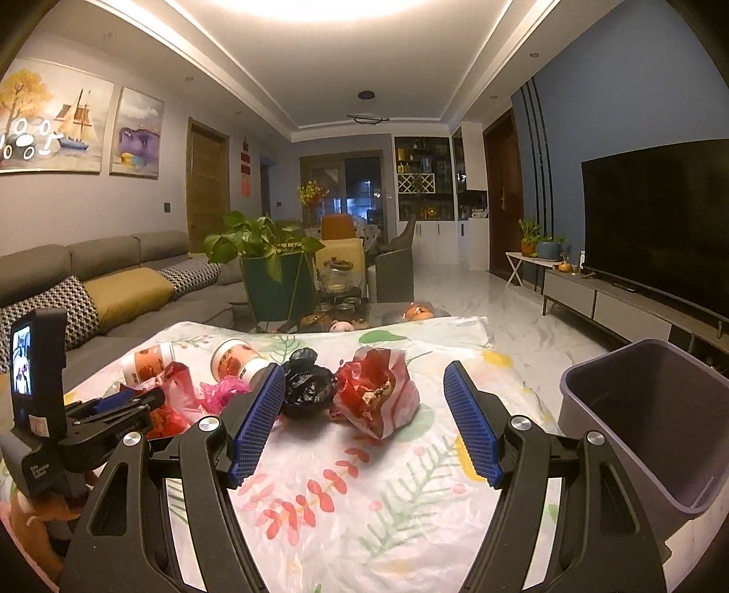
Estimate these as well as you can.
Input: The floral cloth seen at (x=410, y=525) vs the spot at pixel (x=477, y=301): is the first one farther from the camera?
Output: no
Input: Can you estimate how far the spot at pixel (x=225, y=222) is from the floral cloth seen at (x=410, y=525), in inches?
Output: 25.2
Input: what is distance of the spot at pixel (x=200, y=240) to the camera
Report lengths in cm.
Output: 263.7
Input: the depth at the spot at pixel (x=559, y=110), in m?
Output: 1.676
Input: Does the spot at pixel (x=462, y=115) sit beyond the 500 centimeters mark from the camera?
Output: no
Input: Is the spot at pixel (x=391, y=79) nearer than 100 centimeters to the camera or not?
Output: no
